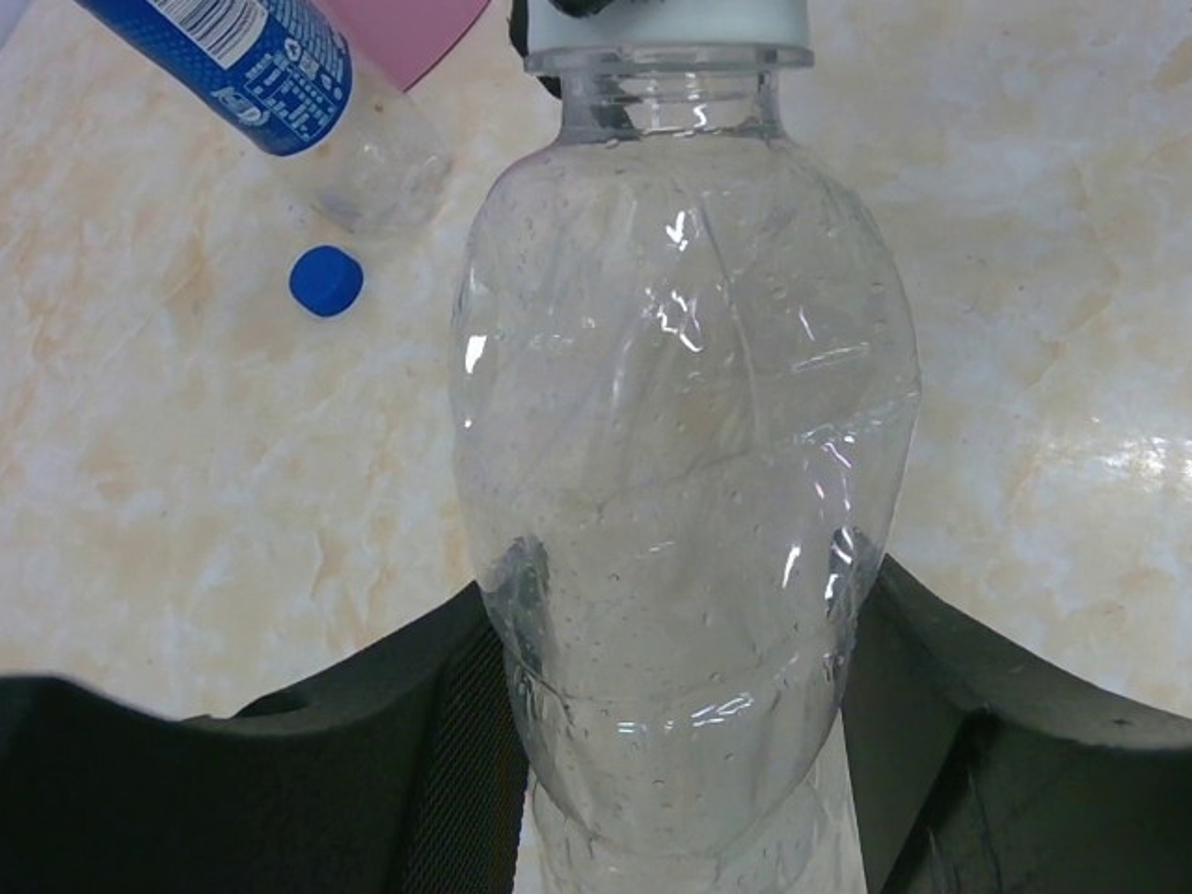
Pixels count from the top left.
**A robot reported the bottle at pixel (x=684, y=343) as the more distant object compared with the blue cap at pixel (x=328, y=274). Was that report accurate?
1: no
2: yes**
1: no

**Would the camera flash's light be weaker by the time it reached the bottle at pixel (x=684, y=343) than at the blue cap at pixel (x=328, y=274)?
1: yes
2: no**
2: no

**Which way should I push the blue cap at pixel (x=328, y=274) to get it farther from the bottle at pixel (x=684, y=343): left or right, from the camera's view?
1: right
2: left**
2: left

**As the camera sees it, on which side, right or left, is the bottle at pixel (x=684, y=343) free to be touched without a sideways swipe also catching the blue cap at pixel (x=328, y=274)?
1: right
2: left**
1: right

